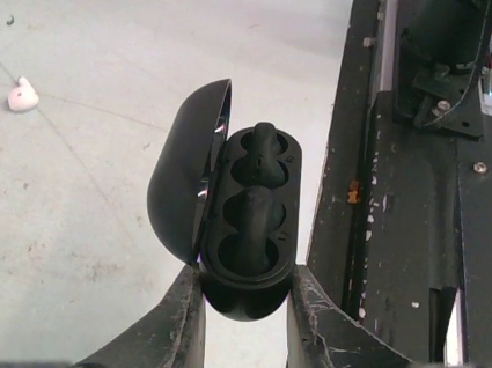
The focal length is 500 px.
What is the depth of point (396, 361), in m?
0.081
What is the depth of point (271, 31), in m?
0.422
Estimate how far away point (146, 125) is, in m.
0.330
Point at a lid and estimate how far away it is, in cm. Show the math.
Position in the image: (180, 186)
Edge pixels: (159, 159), (212, 172)
Span in the image = √((212 − 159)² + (172 − 159)²) = 55 px
Actual span ≈ 1.4 cm
Distance from the camera = focal length × actual span / span in the image = 500 × 1.4 / 55 = 12.7 cm
